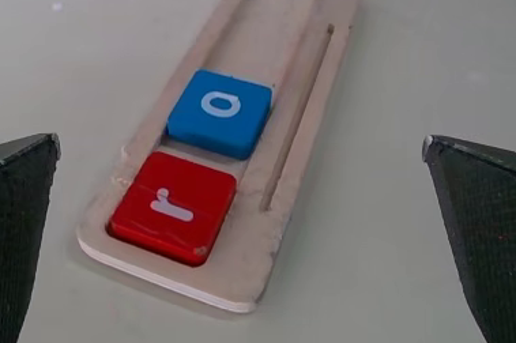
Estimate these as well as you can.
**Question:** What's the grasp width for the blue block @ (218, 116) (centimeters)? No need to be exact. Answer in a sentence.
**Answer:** That'd be about 3 cm.

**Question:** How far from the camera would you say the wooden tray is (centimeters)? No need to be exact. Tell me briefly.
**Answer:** 24 cm from the camera.

